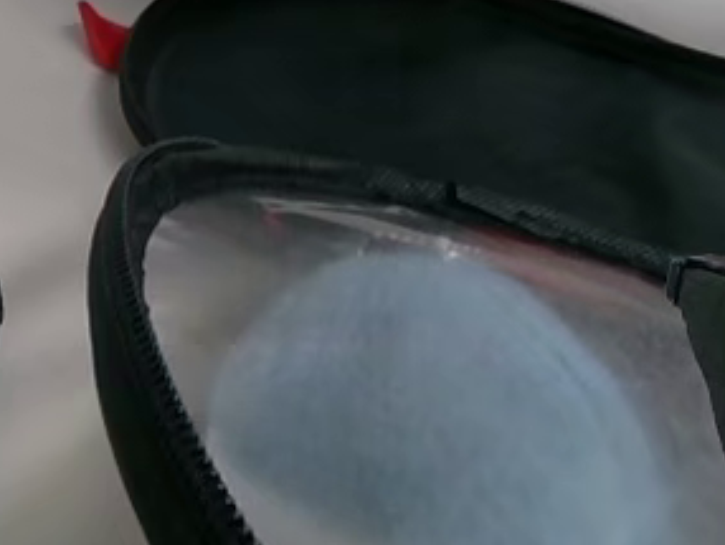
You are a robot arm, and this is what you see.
Would you say the spot at (490, 13) is behind the spot at (97, 36), depth-wise, from the camera's view? Write 1 for yes and 0 for no.
1
How far into the scene is the spot at (166, 44), counting from the camera?
Approximately 11 inches
Tell me which of the spot at (404, 79) and the spot at (148, 490) sits nearer to the lens.
The spot at (148, 490)
What's the camera's distance to the spot at (404, 140)?
Approximately 11 inches
How far is the spot at (698, 234) from me, looking through this camera?
Approximately 11 inches
